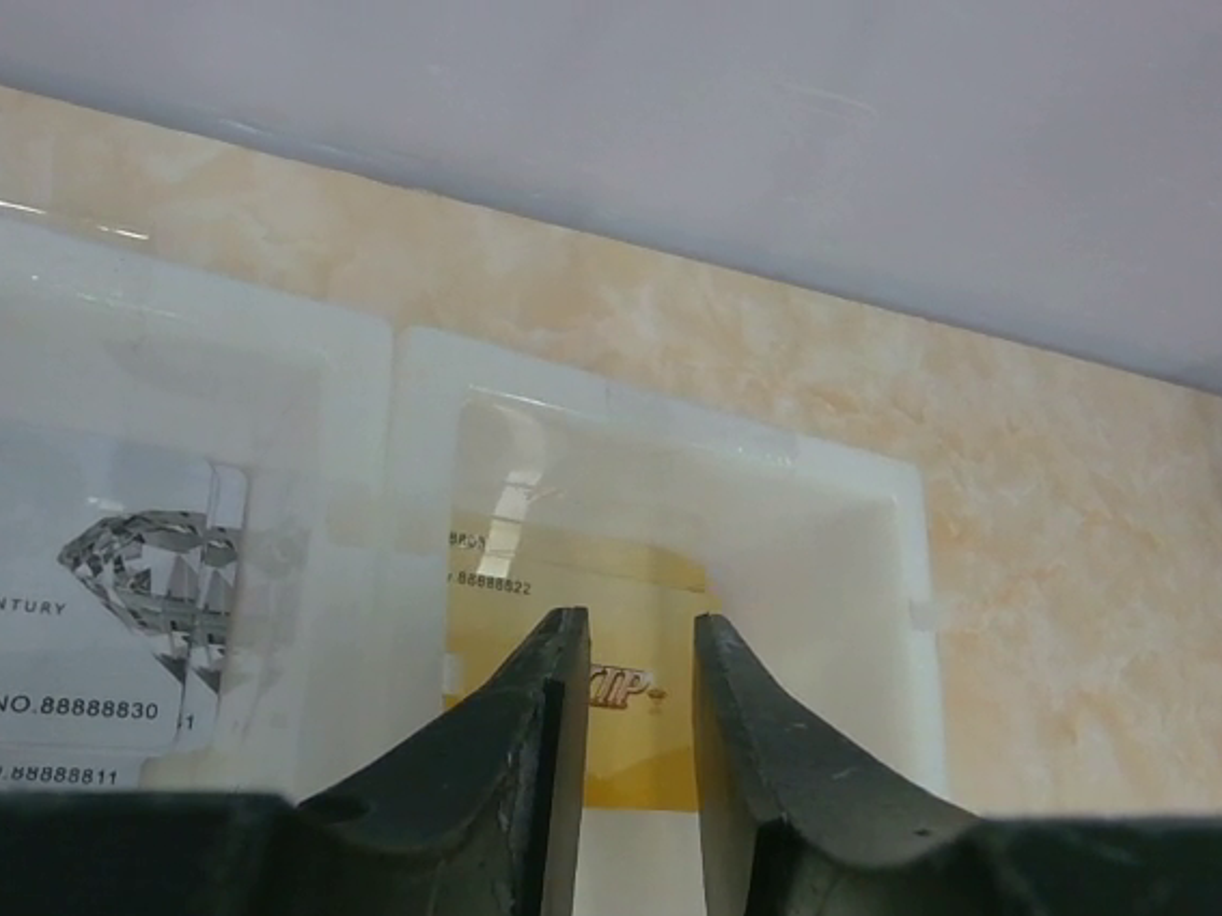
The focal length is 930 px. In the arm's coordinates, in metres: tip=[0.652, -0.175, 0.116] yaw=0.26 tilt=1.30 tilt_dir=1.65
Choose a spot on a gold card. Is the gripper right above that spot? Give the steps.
Gold card: at (526, 570)
Spot straight below the gripper: (440, 716)
Gap right in the image ≈ 0.009 m
Gap up in the image ≈ 0.030 m
Image right, in the arm's axes = (cos(yaw), sin(yaw)) = (cos(0.26), sin(0.26)) = (0.966, 0.257)
Image up, in the arm's axes = (-sin(yaw), cos(yaw)) = (-0.257, 0.966)
Move = gap right · image right + gap up · image up = 0.009 · (0.966, 0.257) + 0.030 · (-0.257, 0.966) = (0.001, 0.031) m
Target = tip + move = (0.652, -0.175) + (0.001, 0.031) = (0.653, -0.144) m
Length of the move = √(0.001² + 0.031²) = 0.031 m
Lined up (within 0.02 m)? 0.031 ≥ 0.02, so no
